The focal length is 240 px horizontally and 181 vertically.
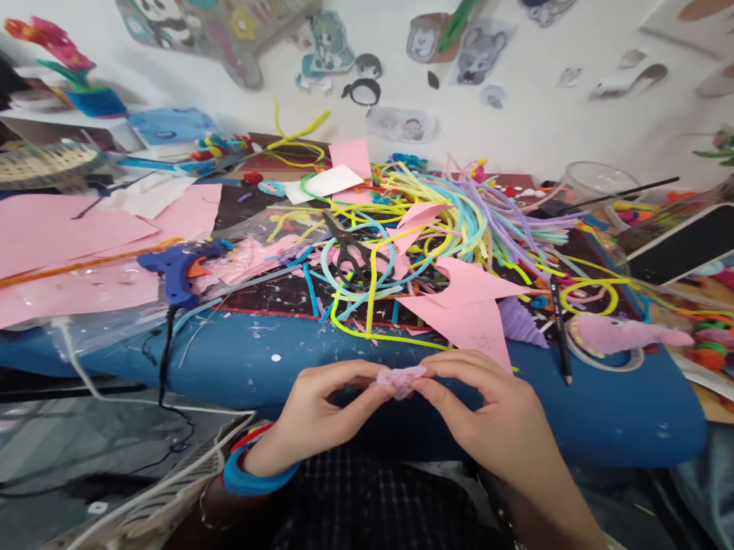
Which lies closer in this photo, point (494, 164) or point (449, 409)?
point (449, 409)

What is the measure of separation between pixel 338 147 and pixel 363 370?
514 mm

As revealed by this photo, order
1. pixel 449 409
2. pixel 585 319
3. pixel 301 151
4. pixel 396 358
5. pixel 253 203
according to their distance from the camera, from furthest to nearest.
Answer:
1. pixel 301 151
2. pixel 253 203
3. pixel 585 319
4. pixel 396 358
5. pixel 449 409

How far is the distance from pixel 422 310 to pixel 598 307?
25.8cm

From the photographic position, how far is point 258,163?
515mm

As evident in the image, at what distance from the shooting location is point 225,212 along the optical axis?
39.9 centimetres

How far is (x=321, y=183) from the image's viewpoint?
446 mm

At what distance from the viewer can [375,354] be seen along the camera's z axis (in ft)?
0.873

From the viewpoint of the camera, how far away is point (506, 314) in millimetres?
303

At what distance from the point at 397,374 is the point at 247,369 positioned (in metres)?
0.177

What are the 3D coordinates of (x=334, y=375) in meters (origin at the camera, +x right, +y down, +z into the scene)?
(-0.025, 0.102, 0.180)

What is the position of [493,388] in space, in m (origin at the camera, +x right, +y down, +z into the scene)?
(0.085, 0.101, 0.161)

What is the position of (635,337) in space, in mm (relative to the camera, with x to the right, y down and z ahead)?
(276, 86, 252)

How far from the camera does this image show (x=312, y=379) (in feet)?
0.587

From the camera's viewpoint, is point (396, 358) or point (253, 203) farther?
point (253, 203)

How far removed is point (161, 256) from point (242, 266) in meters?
0.089

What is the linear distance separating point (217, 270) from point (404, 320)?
253mm

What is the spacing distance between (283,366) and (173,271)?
7.68 inches

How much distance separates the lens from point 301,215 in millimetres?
391

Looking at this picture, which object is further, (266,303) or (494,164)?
(494,164)

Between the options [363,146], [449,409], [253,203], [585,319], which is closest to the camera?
[449,409]

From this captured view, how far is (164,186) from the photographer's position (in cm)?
41.3

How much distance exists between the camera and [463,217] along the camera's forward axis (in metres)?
0.379
